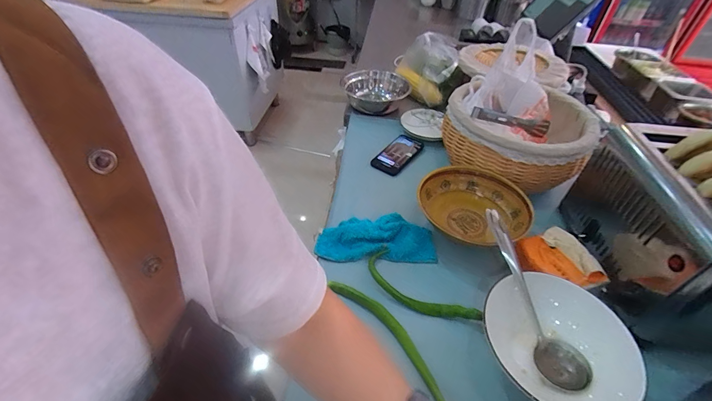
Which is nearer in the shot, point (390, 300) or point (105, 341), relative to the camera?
point (105, 341)

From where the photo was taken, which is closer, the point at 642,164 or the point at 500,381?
the point at 500,381

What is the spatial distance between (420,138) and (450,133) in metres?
0.130

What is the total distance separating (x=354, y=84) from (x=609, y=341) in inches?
35.72

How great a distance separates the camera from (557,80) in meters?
0.916

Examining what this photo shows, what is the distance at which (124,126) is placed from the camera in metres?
0.161

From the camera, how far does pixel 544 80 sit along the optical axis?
915 mm

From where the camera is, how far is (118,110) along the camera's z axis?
0.520 feet

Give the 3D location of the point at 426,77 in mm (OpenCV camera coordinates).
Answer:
(224, -392, 1073)

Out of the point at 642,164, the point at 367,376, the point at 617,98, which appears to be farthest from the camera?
the point at 617,98

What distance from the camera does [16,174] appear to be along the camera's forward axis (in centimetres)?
13.2

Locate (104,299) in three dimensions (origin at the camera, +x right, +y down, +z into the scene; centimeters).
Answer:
(-11.8, 4.6, 15.9)

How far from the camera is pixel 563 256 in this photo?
562 millimetres

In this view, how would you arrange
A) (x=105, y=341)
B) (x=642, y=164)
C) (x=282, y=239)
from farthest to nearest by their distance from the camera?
(x=642, y=164) > (x=282, y=239) > (x=105, y=341)

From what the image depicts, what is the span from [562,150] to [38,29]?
0.744 m

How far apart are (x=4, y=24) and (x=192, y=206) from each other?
10.4 centimetres

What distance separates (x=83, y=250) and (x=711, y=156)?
0.741 meters

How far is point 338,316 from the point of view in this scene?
0.329m

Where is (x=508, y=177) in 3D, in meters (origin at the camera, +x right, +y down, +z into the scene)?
(0.321, -0.048, 0.708)

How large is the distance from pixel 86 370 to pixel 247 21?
83.87 inches

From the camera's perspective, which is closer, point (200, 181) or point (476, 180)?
point (200, 181)

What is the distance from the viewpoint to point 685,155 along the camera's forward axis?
1.700 ft

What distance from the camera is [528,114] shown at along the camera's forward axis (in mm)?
781
